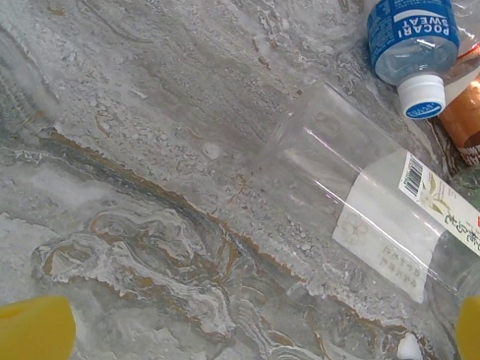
**If someone wants the gripper to touch the blue-labelled bottle seen at column 412, row 26, which way, right or left, should they move it in the camera's view?
(a) right (b) left**
(a) right

**If the wrist camera were remounted upside down, on which side of the blue-labelled bottle seen at column 412, row 26 would the gripper show up in its photos, right or left?
(a) left (b) right**
(b) right

